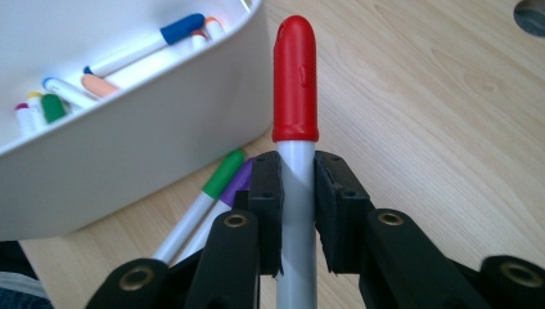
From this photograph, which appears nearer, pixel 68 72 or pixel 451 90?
pixel 451 90

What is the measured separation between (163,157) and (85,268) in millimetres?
140

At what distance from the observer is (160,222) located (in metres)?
0.25

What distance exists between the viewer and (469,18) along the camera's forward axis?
279 millimetres

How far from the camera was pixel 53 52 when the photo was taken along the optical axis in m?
0.27

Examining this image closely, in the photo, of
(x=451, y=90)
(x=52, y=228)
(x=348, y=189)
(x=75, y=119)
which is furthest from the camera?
(x=451, y=90)

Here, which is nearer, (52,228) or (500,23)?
(52,228)

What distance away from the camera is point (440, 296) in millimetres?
47

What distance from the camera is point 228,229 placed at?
6.5 cm

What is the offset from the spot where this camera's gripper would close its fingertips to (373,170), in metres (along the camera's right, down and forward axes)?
(0.080, 0.007, 0.132)

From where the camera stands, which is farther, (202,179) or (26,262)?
(26,262)

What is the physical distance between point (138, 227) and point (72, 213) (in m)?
0.06

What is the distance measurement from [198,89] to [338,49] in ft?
0.62

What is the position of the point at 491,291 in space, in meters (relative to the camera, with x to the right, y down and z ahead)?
(0.043, 0.027, 0.055)

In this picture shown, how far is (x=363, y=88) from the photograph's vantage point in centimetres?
26.7

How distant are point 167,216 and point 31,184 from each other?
11.6 centimetres

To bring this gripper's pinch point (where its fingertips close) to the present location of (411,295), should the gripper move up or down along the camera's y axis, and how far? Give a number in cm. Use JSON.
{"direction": "down", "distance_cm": 1.8}

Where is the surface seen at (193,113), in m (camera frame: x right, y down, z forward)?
(-0.045, -0.023, 0.161)

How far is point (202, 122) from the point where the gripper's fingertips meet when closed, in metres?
0.09

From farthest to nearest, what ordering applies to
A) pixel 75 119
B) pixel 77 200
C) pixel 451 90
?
pixel 451 90 → pixel 77 200 → pixel 75 119

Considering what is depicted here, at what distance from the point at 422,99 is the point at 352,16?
0.11 metres

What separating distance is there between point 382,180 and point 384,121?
0.06 metres

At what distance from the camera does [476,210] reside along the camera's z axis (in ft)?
0.75

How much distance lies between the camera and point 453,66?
266 millimetres

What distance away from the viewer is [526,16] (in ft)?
0.91

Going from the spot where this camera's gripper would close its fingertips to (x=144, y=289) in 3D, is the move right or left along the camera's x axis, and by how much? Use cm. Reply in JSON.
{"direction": "left", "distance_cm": 3.3}

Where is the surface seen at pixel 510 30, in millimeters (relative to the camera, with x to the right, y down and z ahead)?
(233, -121, 271)
